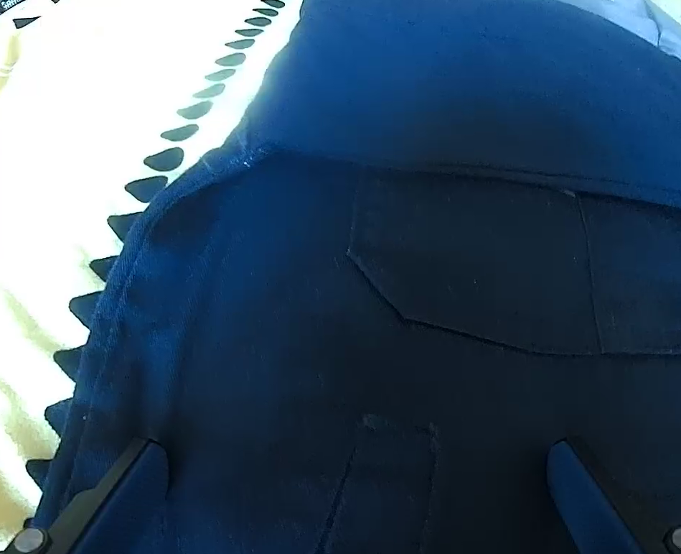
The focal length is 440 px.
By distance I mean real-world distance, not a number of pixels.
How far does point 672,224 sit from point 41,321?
0.24 m

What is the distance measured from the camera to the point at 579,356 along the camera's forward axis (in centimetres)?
11.2

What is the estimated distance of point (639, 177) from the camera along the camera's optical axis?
143 mm

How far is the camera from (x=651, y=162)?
0.14m

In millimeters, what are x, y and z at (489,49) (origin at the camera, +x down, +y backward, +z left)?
(-101, -167, -63)

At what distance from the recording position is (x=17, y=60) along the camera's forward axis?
26.8 cm

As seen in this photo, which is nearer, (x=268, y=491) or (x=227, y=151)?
(x=268, y=491)

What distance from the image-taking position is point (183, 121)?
183 millimetres

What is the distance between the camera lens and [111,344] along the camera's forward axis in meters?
0.12

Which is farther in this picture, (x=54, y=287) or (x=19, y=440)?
(x=54, y=287)

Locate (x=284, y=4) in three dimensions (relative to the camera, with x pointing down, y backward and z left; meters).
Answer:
(-0.187, -0.259, 0.039)

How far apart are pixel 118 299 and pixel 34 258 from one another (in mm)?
61

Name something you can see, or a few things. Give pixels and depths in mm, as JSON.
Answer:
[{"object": "light blue garment", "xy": [647, 11], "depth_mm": 256}]

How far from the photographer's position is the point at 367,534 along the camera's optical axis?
9.1 centimetres

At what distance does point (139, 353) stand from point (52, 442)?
1.65 inches

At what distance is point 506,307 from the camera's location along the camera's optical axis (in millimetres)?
122

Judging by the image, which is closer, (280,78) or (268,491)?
(268,491)
